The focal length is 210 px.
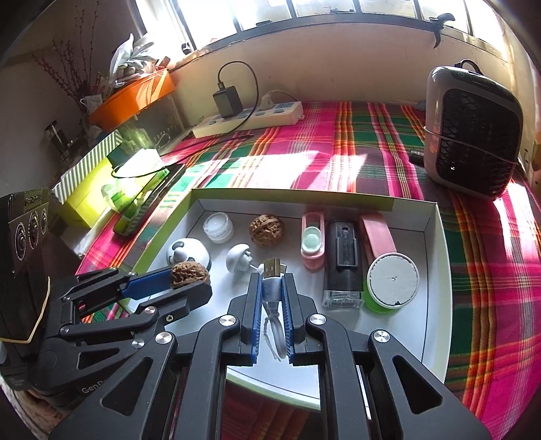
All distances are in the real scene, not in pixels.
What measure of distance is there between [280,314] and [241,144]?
12.17 inches

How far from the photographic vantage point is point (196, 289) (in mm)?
129

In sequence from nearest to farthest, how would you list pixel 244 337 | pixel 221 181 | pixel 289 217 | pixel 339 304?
pixel 244 337, pixel 339 304, pixel 289 217, pixel 221 181

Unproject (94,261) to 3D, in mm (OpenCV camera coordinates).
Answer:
(-294, 58, 256)

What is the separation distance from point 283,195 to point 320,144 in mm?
149

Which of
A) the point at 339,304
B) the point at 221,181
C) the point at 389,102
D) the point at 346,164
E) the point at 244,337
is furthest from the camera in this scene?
the point at 389,102

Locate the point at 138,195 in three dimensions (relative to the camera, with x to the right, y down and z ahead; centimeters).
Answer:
(-23.9, -5.7, 32.4)

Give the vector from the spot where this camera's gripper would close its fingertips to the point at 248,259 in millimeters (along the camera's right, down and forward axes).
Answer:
(-17, -11, 31)

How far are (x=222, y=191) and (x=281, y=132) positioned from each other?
7.75 inches

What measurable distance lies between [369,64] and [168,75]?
1.627 ft

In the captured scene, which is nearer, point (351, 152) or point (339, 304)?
point (339, 304)

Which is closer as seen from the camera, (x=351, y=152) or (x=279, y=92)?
(x=351, y=152)

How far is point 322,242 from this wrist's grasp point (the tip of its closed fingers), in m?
0.049

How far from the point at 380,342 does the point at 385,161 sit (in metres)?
0.223

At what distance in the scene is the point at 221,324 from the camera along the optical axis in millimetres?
75

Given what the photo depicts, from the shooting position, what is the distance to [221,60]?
38.5 cm

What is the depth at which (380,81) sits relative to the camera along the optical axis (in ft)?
1.032

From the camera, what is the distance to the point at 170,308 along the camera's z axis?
110 mm

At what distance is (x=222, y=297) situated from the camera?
0.530 feet

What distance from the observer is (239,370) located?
12.0 centimetres

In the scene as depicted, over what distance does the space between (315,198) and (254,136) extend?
240 millimetres

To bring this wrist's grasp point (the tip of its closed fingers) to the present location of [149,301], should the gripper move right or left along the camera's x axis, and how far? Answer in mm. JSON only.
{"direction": "left", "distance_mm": 75}

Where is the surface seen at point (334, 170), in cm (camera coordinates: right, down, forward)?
(7.7, -6.6, 22.9)

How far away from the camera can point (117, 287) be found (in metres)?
0.125

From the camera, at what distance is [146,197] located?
1.128 ft

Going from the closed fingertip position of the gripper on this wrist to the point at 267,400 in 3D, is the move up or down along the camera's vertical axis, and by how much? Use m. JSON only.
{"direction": "down", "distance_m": 0.077}

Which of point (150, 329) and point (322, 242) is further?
point (322, 242)
